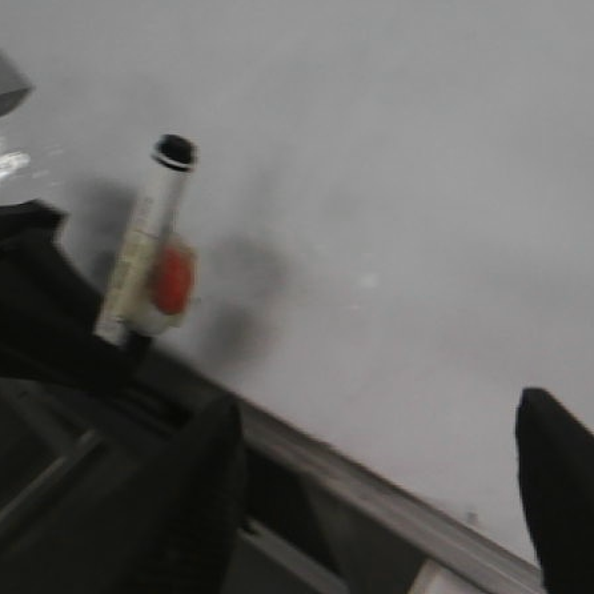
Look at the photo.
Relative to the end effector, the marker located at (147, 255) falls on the left.
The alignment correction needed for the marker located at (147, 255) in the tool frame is 0.092 m left and 0.021 m down.
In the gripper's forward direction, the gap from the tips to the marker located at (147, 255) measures 0.154 m.
